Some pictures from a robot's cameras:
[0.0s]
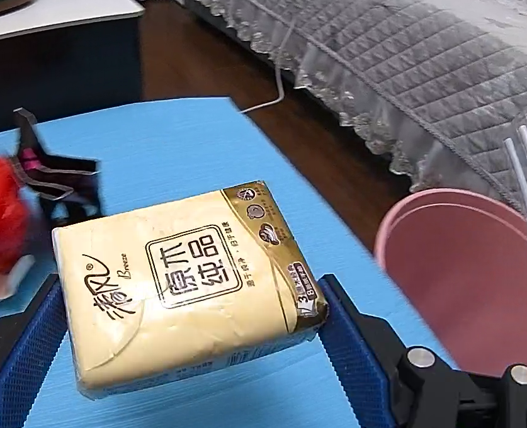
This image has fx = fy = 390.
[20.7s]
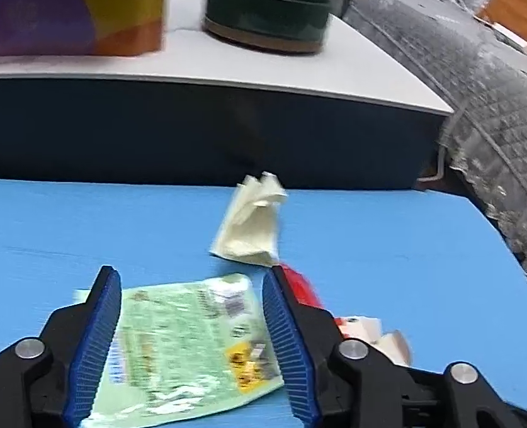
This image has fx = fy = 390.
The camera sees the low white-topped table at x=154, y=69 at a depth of 11.4 inches.
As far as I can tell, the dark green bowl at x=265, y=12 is 13.3 inches from the camera.
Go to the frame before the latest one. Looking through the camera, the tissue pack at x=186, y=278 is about 4.1 inches away.
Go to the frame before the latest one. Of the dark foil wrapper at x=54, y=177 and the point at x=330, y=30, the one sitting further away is the point at x=330, y=30.
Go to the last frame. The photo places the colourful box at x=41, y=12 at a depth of 9.7 inches.
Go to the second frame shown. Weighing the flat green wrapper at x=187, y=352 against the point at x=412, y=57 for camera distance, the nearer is the flat green wrapper at x=187, y=352.
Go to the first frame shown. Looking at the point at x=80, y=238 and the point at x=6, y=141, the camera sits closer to the point at x=80, y=238.
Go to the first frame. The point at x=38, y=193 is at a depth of 7.3 inches.
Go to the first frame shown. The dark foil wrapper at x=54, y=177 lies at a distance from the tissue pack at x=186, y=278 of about 5.4 inches.
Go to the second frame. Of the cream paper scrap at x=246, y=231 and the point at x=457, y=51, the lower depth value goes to the cream paper scrap at x=246, y=231.
